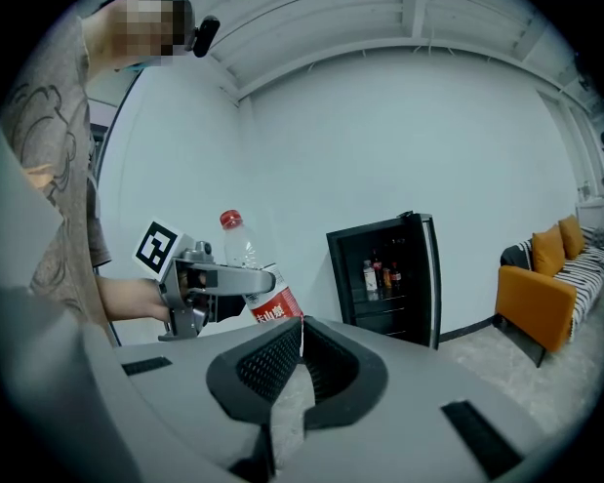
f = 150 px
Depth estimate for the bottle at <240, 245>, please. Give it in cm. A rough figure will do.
19

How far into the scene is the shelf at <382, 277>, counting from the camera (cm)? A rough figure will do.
82

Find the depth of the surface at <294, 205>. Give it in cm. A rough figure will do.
112

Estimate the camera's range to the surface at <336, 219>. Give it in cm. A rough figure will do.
103

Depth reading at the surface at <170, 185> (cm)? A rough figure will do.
63

